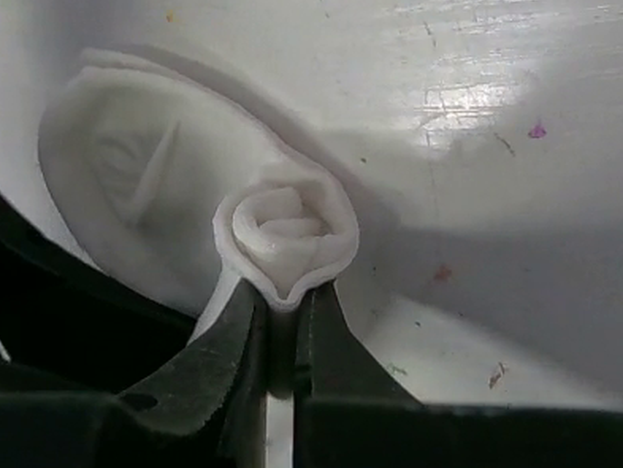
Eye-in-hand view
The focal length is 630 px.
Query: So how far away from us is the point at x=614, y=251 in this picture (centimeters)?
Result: 11.0 cm from the camera.
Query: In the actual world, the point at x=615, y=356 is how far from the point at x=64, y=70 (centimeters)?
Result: It comes to 18.1 cm.
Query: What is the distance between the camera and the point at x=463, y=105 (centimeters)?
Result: Depth: 11.5 cm.
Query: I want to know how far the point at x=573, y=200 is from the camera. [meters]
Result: About 0.110 m.
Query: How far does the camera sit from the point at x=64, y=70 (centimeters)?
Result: Somewhere near 20.4 cm.
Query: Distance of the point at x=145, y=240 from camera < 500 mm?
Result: Yes.
